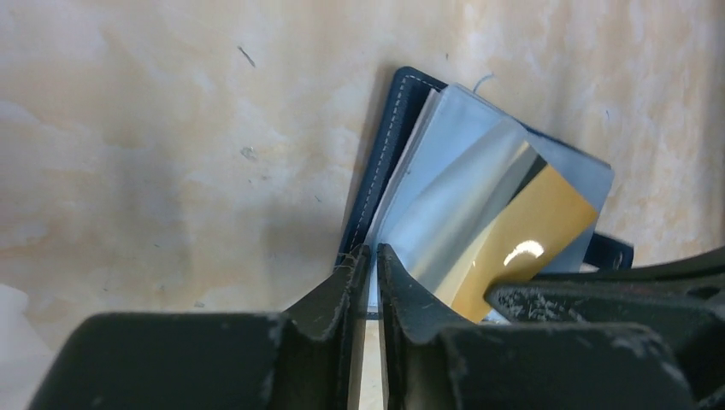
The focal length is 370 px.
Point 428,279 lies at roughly 0.152 m from the camera.
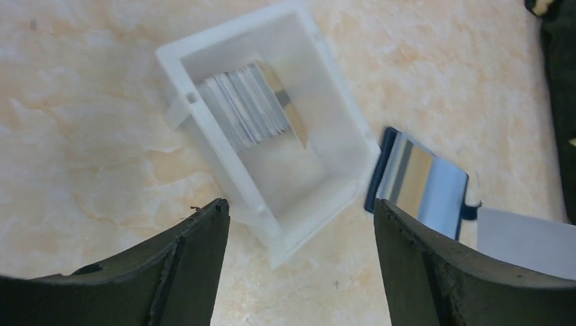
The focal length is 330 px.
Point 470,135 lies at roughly 0.459 m from the camera.
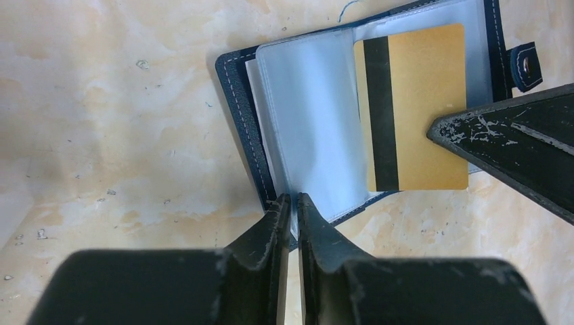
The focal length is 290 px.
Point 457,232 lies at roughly 0.202 m from the camera.
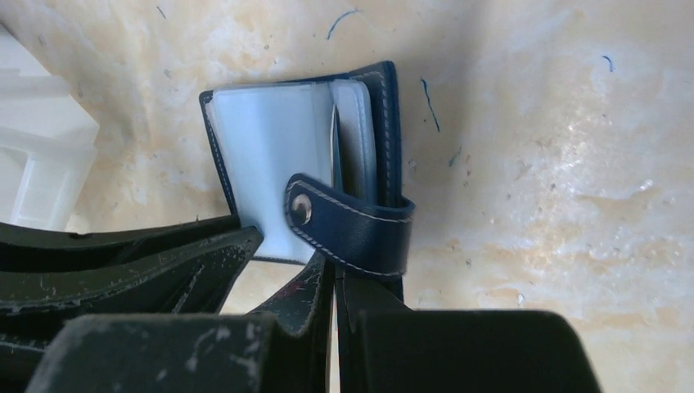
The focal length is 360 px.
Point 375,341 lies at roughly 0.035 m from the camera.
